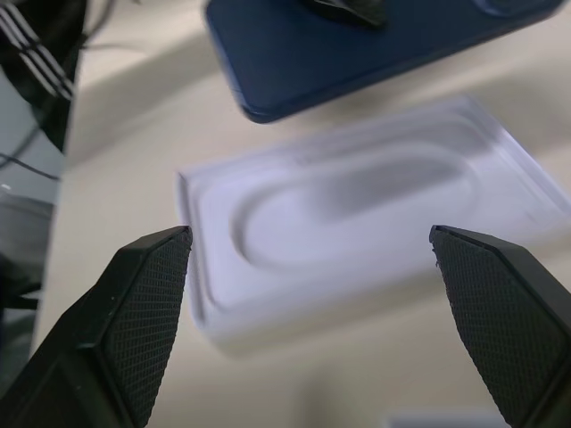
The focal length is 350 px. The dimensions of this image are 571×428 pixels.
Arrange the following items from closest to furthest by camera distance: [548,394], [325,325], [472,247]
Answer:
1. [548,394]
2. [472,247]
3. [325,325]

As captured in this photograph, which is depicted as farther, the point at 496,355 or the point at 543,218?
the point at 543,218

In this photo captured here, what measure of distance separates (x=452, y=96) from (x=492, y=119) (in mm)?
28

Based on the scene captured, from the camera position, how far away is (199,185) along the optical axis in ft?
0.665

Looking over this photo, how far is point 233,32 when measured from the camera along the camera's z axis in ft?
0.530

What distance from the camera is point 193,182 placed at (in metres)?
0.206

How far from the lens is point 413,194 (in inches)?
6.90

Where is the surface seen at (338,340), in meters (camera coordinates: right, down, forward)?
(0.023, 0.051, 0.141)

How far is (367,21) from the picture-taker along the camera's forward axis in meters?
0.149

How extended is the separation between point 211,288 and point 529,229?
14.4 cm

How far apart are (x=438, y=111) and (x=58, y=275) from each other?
23.5cm

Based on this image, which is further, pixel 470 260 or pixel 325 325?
pixel 325 325

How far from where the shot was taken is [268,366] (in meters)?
0.139

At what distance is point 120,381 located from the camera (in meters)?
0.059

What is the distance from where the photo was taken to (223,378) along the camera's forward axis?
137 millimetres

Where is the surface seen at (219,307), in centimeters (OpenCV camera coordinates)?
(-2.7, 4.2, 15.6)

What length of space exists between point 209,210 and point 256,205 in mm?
26

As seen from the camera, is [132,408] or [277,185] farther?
[277,185]

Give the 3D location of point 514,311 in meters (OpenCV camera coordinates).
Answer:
(0.044, 0.019, 0.067)

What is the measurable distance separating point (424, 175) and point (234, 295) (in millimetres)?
113

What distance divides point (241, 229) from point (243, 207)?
0.046 ft

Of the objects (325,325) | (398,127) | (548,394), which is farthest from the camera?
(398,127)

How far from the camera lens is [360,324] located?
143 millimetres
